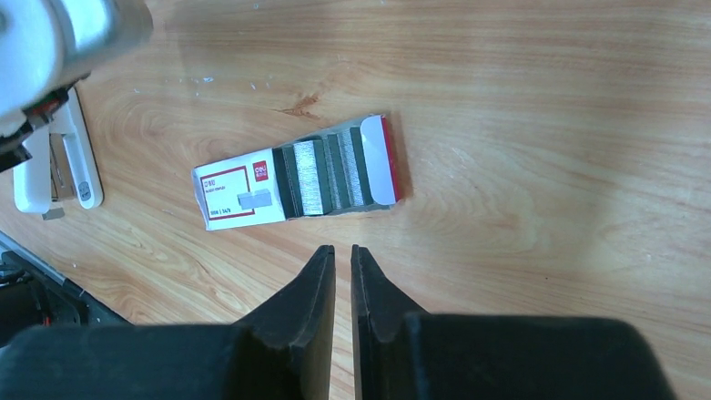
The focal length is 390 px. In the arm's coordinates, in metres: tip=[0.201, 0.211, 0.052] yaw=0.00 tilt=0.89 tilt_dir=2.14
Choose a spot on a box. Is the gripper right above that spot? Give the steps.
Box: at (325, 175)
Spot straight below the gripper: (381, 234)
Error right in the image ≈ -0.024 m
Error up in the image ≈ 0.028 m
Image right, in the arm's axes = (cos(yaw), sin(yaw)) = (cos(0.00), sin(0.00)) = (1.000, 0.000)
Image up, in the arm's axes = (-sin(yaw), cos(yaw)) = (0.000, 1.000)
Move = error right × image right + error up × image up = -0.024 × (1.000, 0.000) + 0.028 × (0.000, 1.000) = (-0.024, 0.028) m
Goal = tip + move = (0.201, 0.211) + (-0.024, 0.028) = (0.177, 0.239) m
Length of the move = √((-0.024)² + 0.028²) = 0.037 m
Lined up (within 0.02 m)? 0.037 ≥ 0.02, so no
